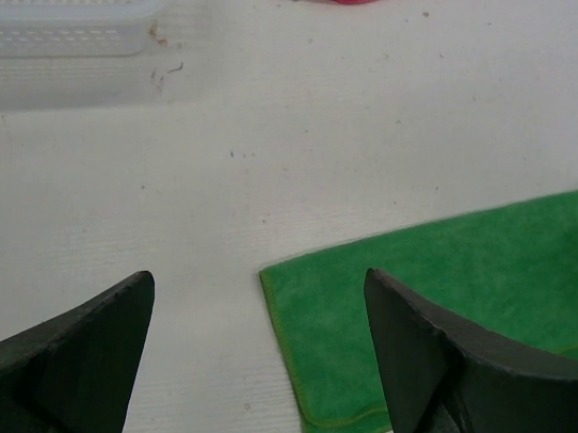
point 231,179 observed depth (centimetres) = 34.8
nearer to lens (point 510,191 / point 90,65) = point 90,65
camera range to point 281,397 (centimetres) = 32.4
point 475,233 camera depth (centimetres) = 37.5
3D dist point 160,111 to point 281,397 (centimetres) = 25.2
